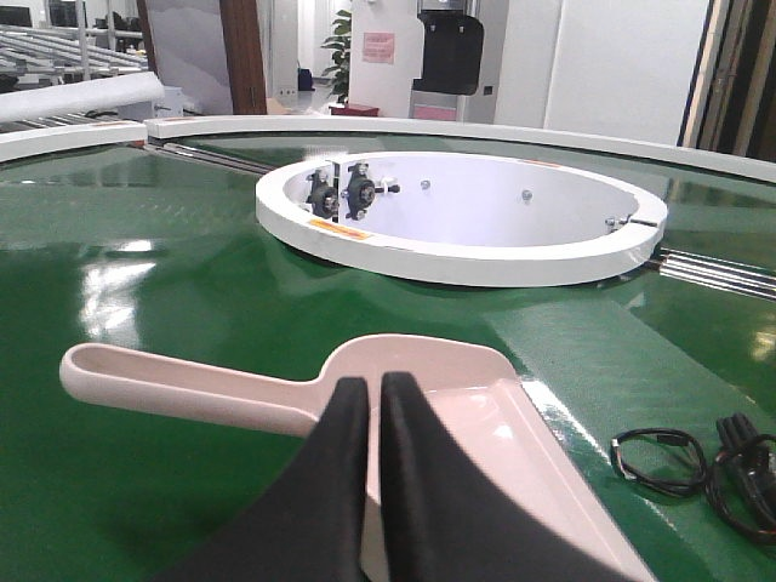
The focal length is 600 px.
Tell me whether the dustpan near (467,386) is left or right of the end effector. Right for the dustpan near (467,386).
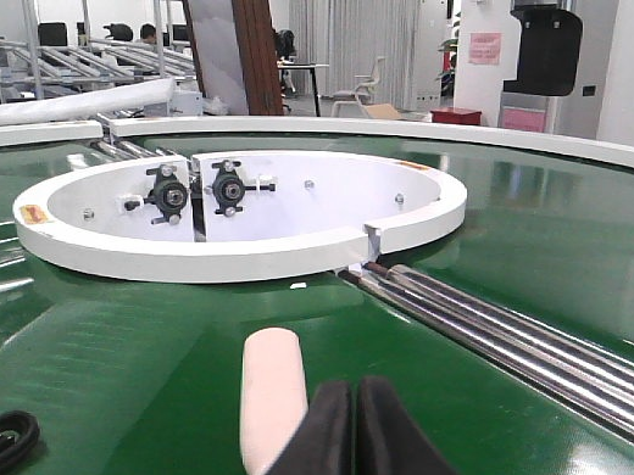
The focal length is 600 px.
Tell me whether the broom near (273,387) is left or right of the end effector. Left for the broom near (273,387).
